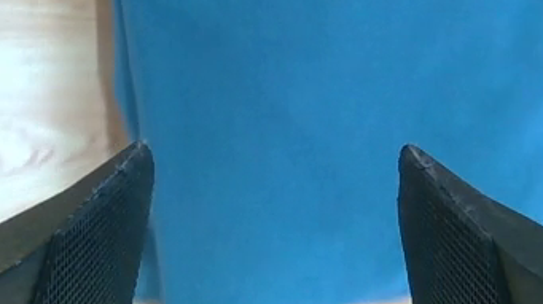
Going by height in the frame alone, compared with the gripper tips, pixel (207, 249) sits lower.
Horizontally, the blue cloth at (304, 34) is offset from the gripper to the right.
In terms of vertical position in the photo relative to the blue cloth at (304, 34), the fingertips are further down.
